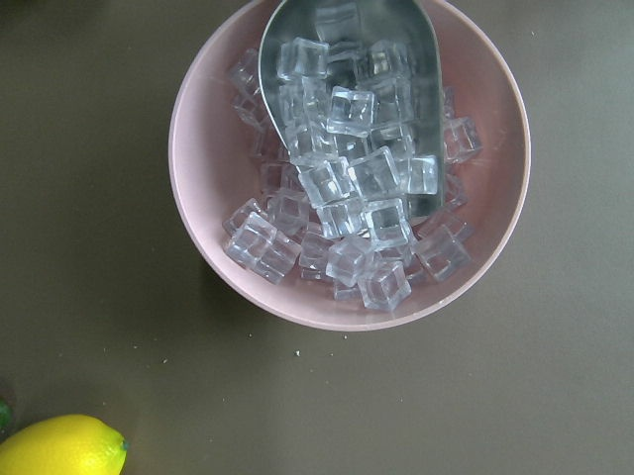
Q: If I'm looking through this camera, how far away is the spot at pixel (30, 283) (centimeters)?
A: ~34.4 centimetres.
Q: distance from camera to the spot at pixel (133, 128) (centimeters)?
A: ~35.1 centimetres.
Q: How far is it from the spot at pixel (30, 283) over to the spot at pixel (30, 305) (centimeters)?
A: ~1.6 centimetres.
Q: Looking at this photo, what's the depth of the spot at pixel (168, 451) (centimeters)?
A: ~33.8 centimetres.
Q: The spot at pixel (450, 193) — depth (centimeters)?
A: ~30.9 centimetres.
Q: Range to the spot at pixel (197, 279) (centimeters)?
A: ~34.6 centimetres.
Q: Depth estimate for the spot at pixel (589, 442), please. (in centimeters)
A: ~34.2 centimetres.
